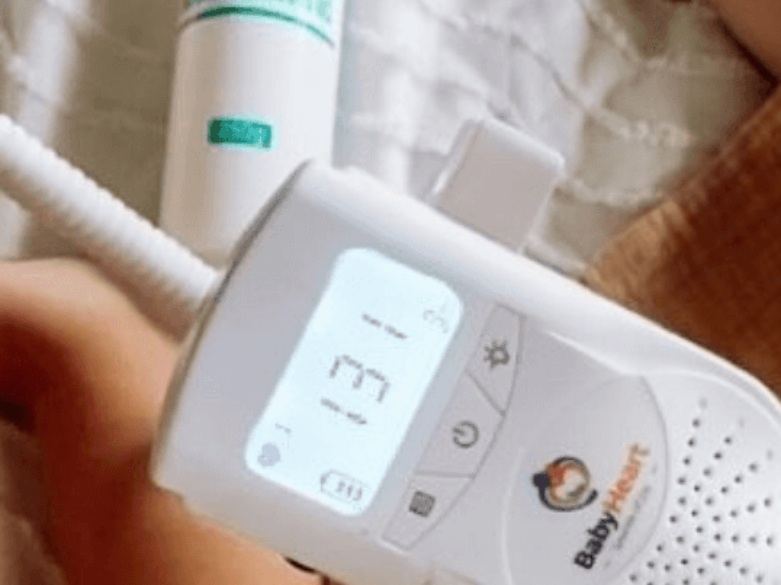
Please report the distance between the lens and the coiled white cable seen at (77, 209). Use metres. Roughly 0.612 m from the viewpoint.
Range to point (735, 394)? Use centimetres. I'd estimate 56.2 cm.
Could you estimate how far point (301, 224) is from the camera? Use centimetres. I'd estimate 53.4 cm.
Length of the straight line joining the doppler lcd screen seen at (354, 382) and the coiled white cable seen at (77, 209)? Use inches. My estimate is 4.0 in.
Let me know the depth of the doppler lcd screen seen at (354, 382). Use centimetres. Estimated at 54.2 cm.
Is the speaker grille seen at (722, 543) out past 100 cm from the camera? No
